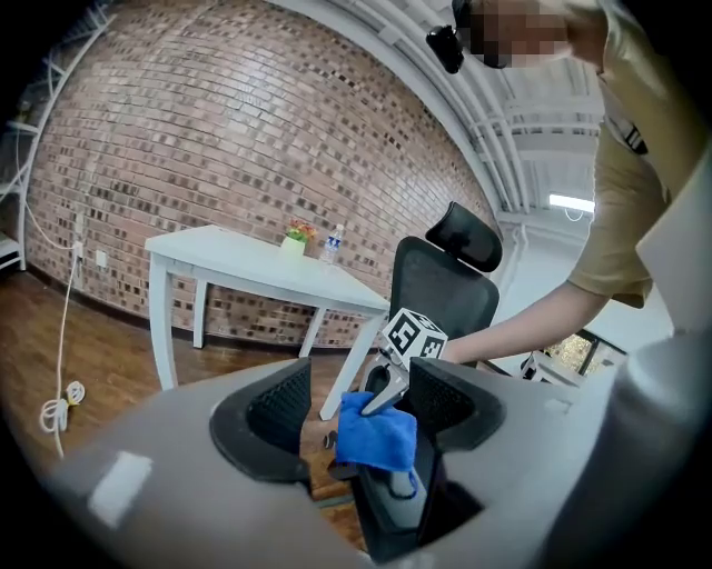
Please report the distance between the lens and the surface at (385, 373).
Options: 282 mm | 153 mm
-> 282 mm
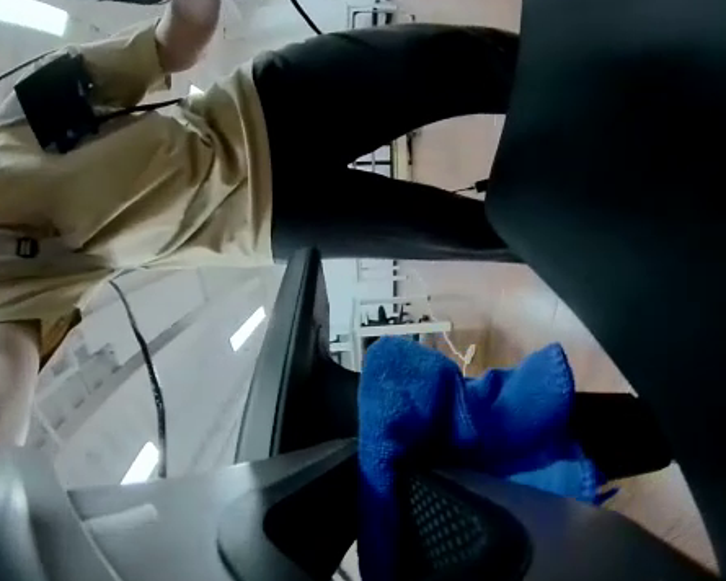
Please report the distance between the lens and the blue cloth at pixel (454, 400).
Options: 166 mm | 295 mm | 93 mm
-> 93 mm
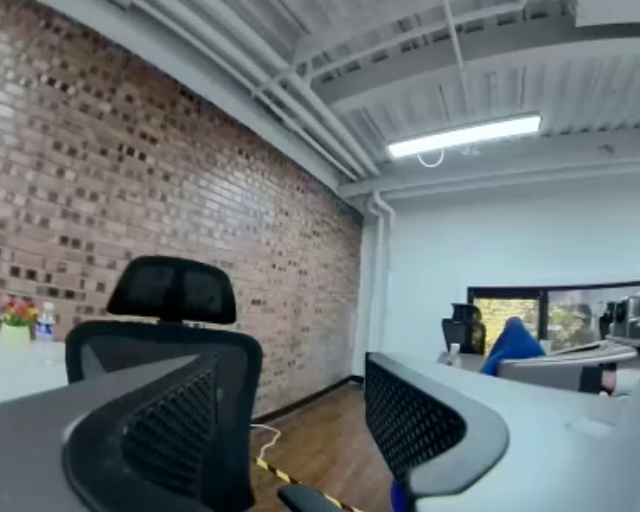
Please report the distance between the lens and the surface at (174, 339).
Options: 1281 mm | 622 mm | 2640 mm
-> 622 mm
